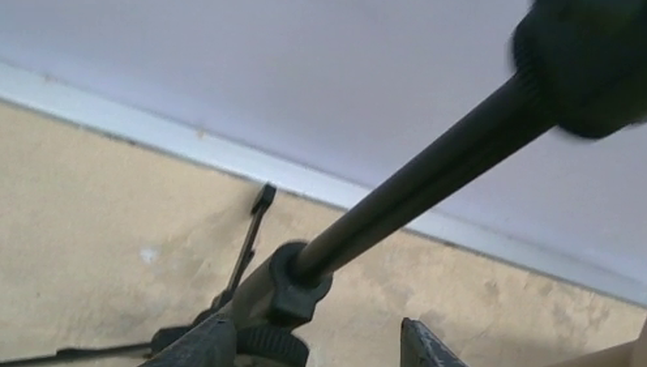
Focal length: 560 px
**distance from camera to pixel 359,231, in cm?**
12.6 cm

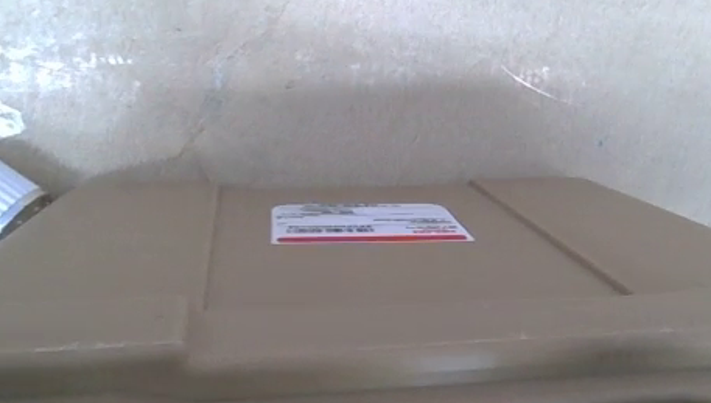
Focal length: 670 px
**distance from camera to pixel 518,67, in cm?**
25.4 cm

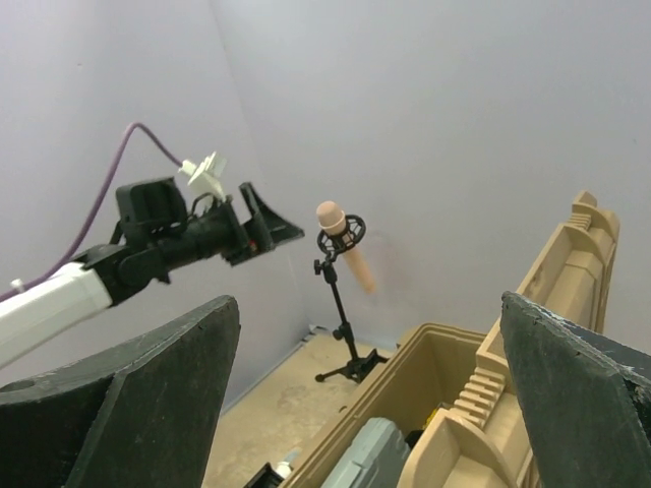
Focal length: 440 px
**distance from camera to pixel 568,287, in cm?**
35.6 cm

